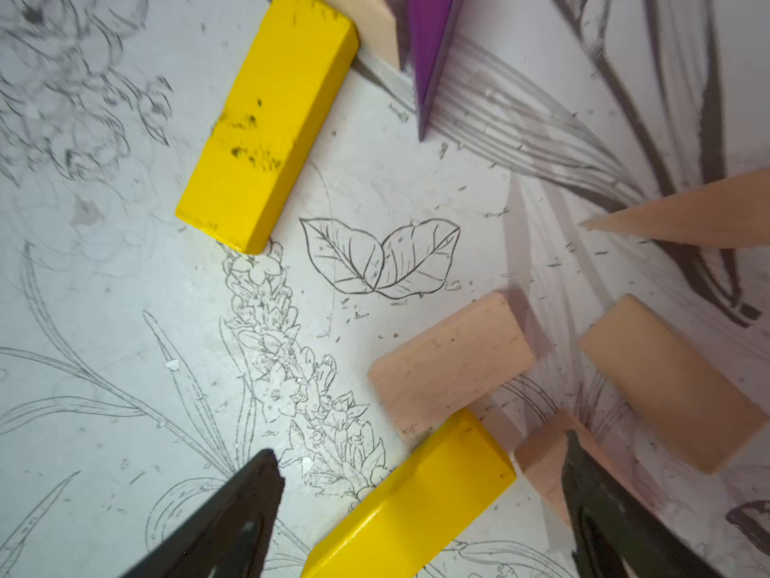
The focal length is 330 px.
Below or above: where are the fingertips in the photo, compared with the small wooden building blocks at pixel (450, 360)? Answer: Below.
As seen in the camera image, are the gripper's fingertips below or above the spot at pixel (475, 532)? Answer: Above.
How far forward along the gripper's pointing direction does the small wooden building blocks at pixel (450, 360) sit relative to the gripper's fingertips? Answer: Approx. 3.6 cm.
